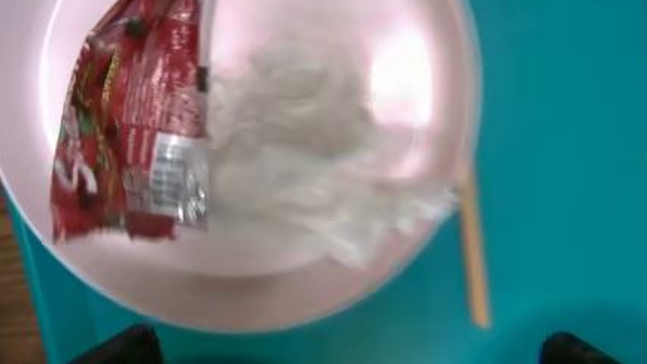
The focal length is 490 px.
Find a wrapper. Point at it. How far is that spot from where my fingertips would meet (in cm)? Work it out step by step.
Where the fingertips would meet: pixel (348, 352), depth ≈ 9.5 cm
Wrapper: pixel (120, 105), depth ≈ 18.1 cm
Forward = object depth − fingertip depth = 18.1 − 9.5 = 8.6 cm
Right of the fingertips ≈ -8.7 cm
Down from the fingertips ≈ -6.2 cm
Straight-line distance = √(forward² + right² + down²) = √(8.6² + (-8.7)² + (-6.2)²) = 13.7 cm
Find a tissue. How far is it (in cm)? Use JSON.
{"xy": [307, 148], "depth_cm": 21.1}
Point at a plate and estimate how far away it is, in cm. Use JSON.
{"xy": [321, 0], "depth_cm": 20.1}
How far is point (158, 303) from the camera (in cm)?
20.0
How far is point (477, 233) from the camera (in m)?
0.221
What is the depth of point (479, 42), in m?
0.212
